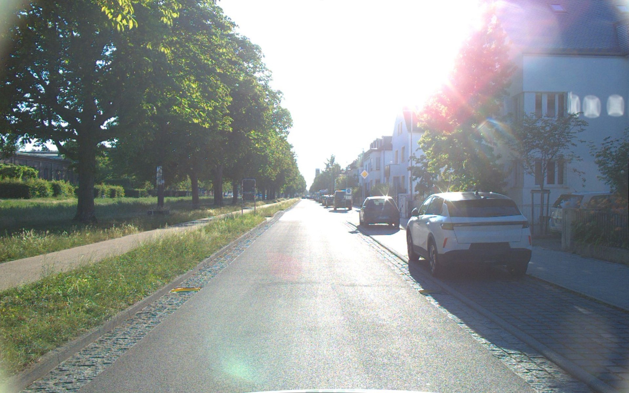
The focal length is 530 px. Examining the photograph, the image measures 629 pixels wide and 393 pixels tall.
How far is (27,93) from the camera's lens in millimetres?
18552

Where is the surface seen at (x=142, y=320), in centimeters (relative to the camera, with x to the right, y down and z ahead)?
(-230, 157, 687)

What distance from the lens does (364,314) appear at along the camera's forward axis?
708 centimetres

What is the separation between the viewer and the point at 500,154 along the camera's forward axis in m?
25.4

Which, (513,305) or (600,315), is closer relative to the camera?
(600,315)

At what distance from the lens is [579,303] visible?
25.8 ft

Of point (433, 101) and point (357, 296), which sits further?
point (433, 101)

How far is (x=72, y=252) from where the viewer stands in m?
12.6

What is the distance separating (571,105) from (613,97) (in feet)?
6.58

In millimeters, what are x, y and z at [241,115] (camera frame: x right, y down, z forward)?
(-5343, -5112, 36395)

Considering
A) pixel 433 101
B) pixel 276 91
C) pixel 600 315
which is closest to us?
pixel 600 315

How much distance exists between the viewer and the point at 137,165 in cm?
3578

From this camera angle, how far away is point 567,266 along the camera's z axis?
11350mm

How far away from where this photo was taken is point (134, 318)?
695 cm

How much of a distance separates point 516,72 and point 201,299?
21.1 metres

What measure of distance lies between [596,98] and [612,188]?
468 inches

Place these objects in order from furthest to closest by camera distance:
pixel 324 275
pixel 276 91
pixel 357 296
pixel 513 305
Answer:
pixel 276 91 > pixel 324 275 > pixel 357 296 > pixel 513 305

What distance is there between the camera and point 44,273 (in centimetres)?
948

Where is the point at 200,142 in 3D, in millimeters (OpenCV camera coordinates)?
(-7797, -3155, 34522)

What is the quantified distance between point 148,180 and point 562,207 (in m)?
28.6

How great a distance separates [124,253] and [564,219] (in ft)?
37.6

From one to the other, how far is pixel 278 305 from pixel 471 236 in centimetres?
419

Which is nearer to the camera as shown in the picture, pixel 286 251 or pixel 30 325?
pixel 30 325
